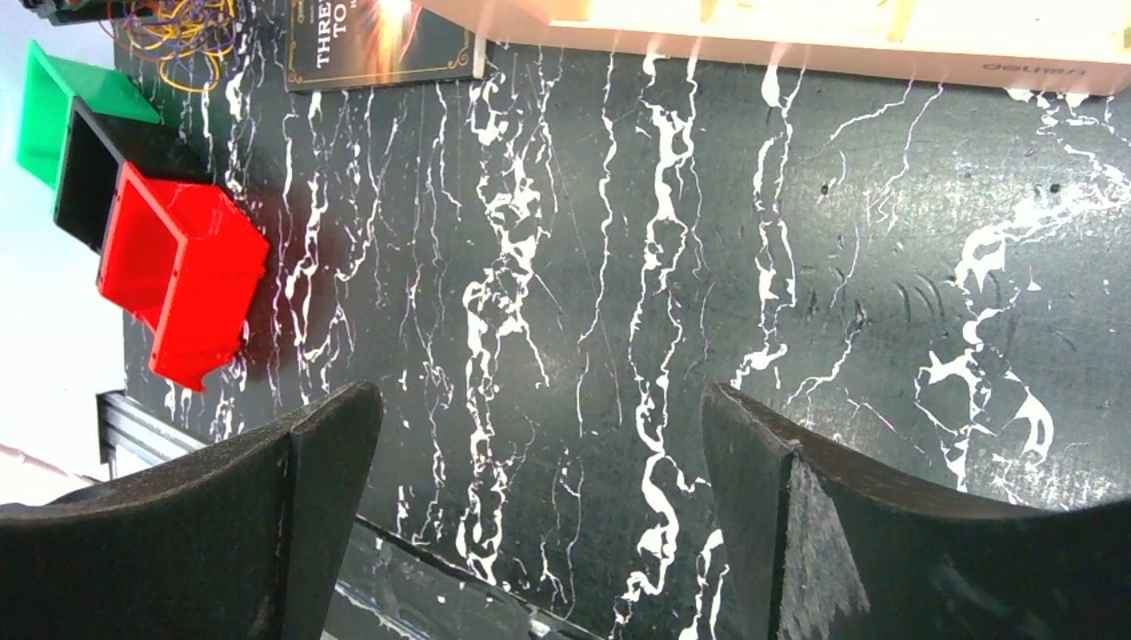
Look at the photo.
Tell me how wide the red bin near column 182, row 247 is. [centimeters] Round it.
roughly 14cm
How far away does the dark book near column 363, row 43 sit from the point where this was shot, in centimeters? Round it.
roughly 43cm
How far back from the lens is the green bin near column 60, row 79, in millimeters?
roughly 557mm
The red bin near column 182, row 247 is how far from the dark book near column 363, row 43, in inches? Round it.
roughly 9in
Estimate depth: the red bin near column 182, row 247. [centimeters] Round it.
roughly 46cm
